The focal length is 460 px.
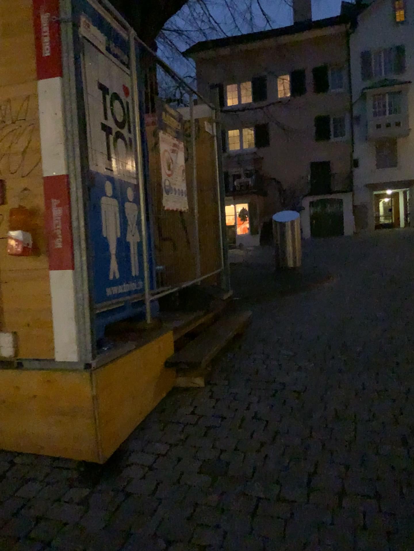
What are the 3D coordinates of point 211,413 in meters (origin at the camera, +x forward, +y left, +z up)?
(2.98, -0.03, -0.94)

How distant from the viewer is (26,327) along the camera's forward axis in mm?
2570

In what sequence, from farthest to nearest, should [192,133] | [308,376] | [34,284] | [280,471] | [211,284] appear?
1. [211,284]
2. [192,133]
3. [308,376]
4. [34,284]
5. [280,471]

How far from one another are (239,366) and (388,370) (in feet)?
3.86

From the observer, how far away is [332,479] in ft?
7.39

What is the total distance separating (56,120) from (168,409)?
75.7 inches

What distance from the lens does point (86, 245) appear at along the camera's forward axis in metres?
2.42

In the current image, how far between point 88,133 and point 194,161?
1.87 meters

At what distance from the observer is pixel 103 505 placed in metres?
2.08

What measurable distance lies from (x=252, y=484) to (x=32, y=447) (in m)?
1.25

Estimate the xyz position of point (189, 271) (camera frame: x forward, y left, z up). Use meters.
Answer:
(4.30, 0.15, -0.02)

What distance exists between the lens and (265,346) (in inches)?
169

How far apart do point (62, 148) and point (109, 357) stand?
3.82ft

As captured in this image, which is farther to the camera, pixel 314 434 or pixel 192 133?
pixel 192 133

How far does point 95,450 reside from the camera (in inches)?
97.3

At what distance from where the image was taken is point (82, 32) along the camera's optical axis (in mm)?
2672

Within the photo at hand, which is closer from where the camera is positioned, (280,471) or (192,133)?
(280,471)

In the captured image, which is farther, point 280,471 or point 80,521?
point 280,471

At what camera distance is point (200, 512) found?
6.61ft

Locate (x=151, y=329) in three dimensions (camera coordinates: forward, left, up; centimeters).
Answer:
(341, 41, -45)

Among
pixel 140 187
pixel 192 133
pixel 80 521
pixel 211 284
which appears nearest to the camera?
pixel 80 521

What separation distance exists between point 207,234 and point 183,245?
89 centimetres

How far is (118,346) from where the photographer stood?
110 inches
